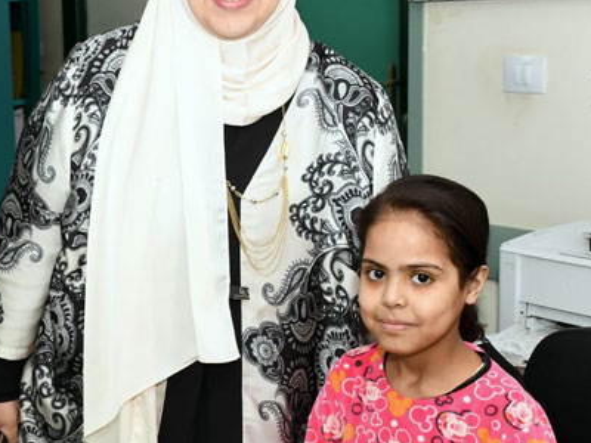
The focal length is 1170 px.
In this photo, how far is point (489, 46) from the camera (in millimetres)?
3278

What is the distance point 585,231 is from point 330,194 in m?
1.62

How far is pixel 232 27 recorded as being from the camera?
57.7 inches

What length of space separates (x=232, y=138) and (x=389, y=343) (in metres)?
0.39

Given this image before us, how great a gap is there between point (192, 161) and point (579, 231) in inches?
67.7

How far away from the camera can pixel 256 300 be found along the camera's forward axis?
4.86ft

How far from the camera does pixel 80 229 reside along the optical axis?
1497mm

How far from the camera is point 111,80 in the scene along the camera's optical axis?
1529 millimetres

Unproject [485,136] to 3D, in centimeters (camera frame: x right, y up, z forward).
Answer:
(54, 24, 333)

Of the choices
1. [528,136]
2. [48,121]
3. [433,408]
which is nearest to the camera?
[433,408]

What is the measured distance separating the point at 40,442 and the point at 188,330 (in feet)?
0.85

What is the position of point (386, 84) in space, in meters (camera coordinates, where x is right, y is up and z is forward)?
(0.46, 0.69, 5.95)

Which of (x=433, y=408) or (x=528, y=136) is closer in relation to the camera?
(x=433, y=408)

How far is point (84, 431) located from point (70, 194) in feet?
1.01

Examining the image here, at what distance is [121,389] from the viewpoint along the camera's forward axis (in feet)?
4.81

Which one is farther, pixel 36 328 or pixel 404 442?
pixel 36 328

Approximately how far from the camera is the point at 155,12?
1.52 meters

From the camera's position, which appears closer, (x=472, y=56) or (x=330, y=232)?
(x=330, y=232)

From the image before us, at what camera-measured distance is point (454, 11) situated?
11.0 ft

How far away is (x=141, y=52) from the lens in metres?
1.52

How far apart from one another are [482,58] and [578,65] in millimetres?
330

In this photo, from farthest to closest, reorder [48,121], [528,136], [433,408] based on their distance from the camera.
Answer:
[528,136], [48,121], [433,408]

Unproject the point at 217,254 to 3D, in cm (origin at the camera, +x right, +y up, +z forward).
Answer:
(-10, -4, 148)
